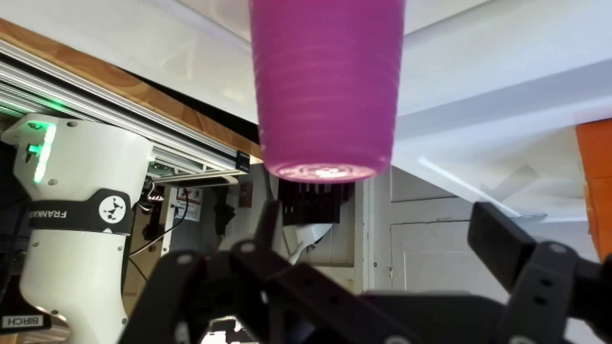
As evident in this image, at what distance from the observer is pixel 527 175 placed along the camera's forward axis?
0.467m

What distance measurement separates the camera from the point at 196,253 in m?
0.110

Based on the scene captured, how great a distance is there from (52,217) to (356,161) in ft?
1.525

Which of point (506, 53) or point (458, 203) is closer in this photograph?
point (506, 53)

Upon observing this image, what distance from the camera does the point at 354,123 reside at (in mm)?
129

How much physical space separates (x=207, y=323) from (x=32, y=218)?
1.535 ft

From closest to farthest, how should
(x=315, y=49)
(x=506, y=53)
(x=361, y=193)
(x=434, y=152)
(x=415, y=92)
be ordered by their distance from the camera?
(x=315, y=49), (x=506, y=53), (x=415, y=92), (x=434, y=152), (x=361, y=193)

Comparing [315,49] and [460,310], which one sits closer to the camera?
[460,310]

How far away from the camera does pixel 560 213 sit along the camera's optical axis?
2.478 feet

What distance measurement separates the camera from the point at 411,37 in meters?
0.197

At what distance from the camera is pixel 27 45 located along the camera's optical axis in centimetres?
37.2

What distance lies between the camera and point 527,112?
0.283 metres

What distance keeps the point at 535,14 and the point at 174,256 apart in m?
0.197

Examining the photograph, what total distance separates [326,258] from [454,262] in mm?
559

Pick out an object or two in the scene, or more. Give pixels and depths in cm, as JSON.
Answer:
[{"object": "purple cup", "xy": [327, 91], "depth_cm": 12.8}]

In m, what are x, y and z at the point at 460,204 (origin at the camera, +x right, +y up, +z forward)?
(0.538, -0.110, 1.248)

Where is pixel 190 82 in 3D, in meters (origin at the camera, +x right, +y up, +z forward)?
(-0.086, 0.066, 0.254)

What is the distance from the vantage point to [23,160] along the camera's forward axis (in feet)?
1.669
